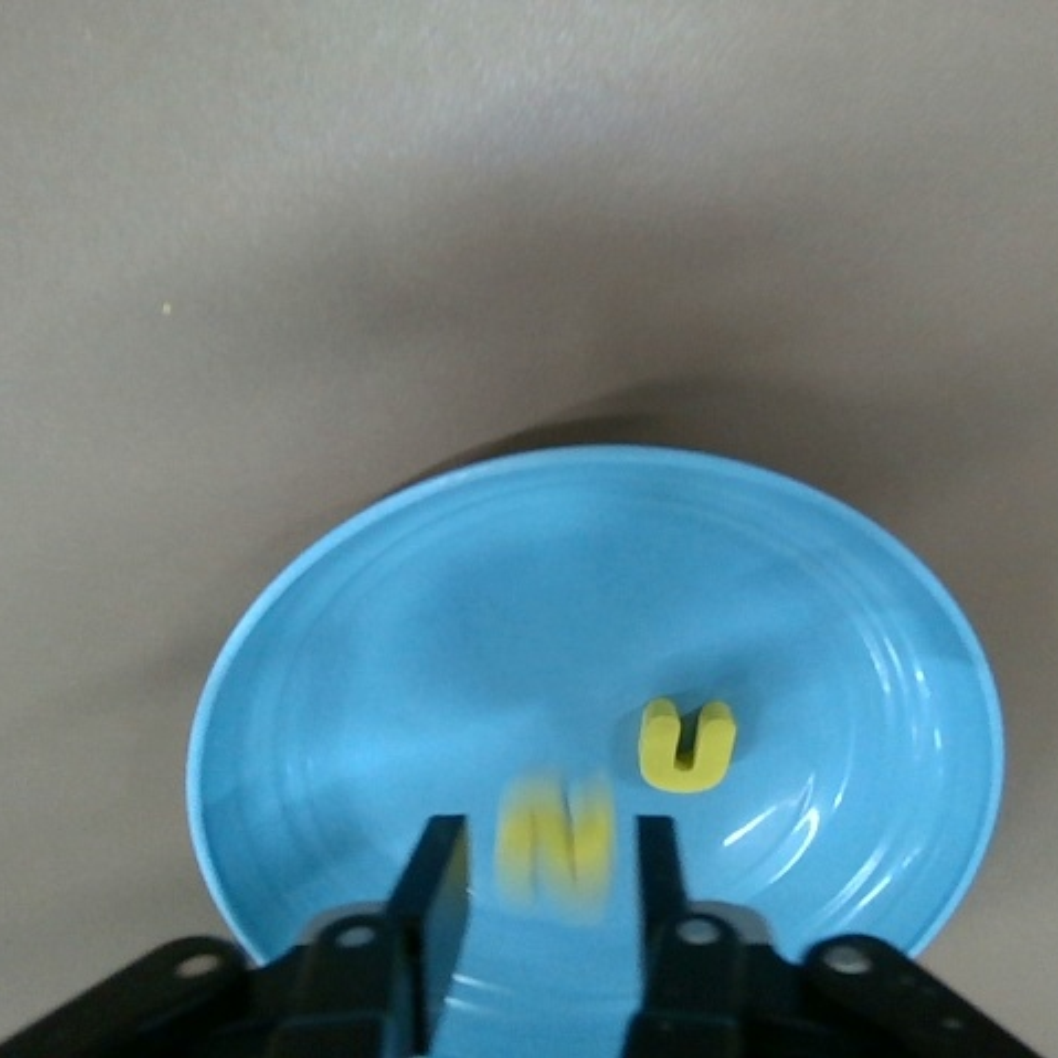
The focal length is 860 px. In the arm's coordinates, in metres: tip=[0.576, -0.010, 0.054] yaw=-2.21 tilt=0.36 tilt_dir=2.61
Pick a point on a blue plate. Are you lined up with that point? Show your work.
Blue plate: at (475, 639)
Spot straight below the gripper: (551, 696)
Offset right in the image ≈ -0.017 m
Offset up in the image ≈ 0.017 m
Image right, in the arm's axes = (cos(yaw), sin(yaw)) = (cos(-2.21), sin(-2.21)) = (-0.597, -0.803)
Image up, in the arm's axes = (-sin(yaw), cos(yaw)) = (0.803, -0.597)
Move = offset right × image right + offset up × image up = -0.017 × (-0.597, -0.803) + 0.017 × (0.803, -0.597) = (0.024, 0.004) m
Target = tip + move = (0.576, -0.010) + (0.024, 0.004) = (0.600, -0.006) m
Length of the move = √(0.024² + 0.004²) = 0.024 m
Lined up (within 0.02 m)? 0.024 ≥ 0.02, so no
